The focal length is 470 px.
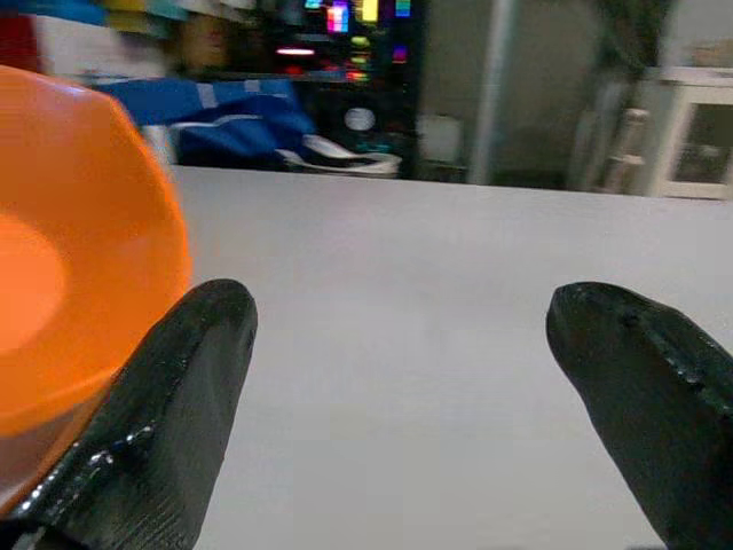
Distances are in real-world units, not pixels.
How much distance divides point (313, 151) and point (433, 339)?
0.60m

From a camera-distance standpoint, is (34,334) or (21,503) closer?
(21,503)

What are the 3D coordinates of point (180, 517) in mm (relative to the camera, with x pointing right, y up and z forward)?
(-27, -35, 66)

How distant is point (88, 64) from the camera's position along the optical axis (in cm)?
82.7

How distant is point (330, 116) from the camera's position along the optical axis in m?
0.99

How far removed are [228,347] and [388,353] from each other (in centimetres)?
19.3

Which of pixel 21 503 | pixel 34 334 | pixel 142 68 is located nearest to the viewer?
pixel 21 503

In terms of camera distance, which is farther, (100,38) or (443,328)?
(100,38)

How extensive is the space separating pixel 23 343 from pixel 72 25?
2.654 ft

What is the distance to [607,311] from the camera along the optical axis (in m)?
0.08

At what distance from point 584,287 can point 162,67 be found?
1160 millimetres

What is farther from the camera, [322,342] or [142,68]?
[142,68]

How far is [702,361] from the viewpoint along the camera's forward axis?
0.213 feet

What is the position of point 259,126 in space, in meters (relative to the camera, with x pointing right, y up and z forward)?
(-0.182, 0.242, 0.775)

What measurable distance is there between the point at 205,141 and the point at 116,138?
52.6 centimetres

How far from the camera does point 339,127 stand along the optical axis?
99.4cm

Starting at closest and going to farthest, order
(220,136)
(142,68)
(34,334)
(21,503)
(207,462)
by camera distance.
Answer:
1. (21,503)
2. (207,462)
3. (34,334)
4. (220,136)
5. (142,68)

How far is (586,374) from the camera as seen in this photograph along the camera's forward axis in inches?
3.57

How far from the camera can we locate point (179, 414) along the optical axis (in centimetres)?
6.4

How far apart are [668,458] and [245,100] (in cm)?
79.2

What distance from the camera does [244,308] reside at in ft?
0.31

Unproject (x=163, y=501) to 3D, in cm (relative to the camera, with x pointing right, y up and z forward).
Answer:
(-2.7, -3.0, 6.1)

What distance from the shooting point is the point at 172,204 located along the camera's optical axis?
9.55 inches
